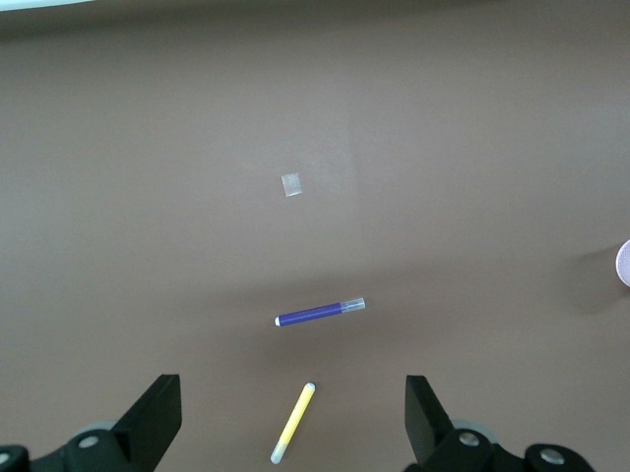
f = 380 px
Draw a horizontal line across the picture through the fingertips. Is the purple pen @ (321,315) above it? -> Yes.
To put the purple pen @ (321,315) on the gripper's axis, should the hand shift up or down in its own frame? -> In the gripper frame, the vertical direction toward the purple pen @ (321,315) is down.
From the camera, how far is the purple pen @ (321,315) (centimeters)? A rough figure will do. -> The purple pen @ (321,315) sits about 56 cm away.
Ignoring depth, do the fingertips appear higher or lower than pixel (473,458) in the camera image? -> The fingertips are higher in the camera image.
